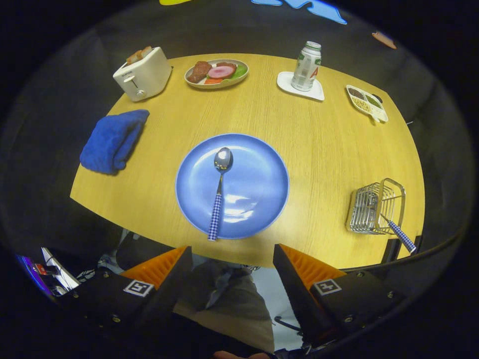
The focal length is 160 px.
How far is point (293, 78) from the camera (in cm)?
34.4
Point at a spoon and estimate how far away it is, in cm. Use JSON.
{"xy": [219, 189], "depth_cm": 29.8}
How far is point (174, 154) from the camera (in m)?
0.337
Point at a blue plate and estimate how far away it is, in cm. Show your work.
Position in the image: (255, 179)
Opposite edges: (175, 189), (289, 183)
Span in pixels = sqrt((289 - 175)**2 + (189 - 183)**2) = 114 px
Actual span ~ 20.6 cm
Distance from the camera = focal length * actual span / span in pixels = 160 * 20.6 / 114 = 28.9 cm
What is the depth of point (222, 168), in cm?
30.2
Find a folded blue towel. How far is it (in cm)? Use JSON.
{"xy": [114, 141], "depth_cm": 28.3}
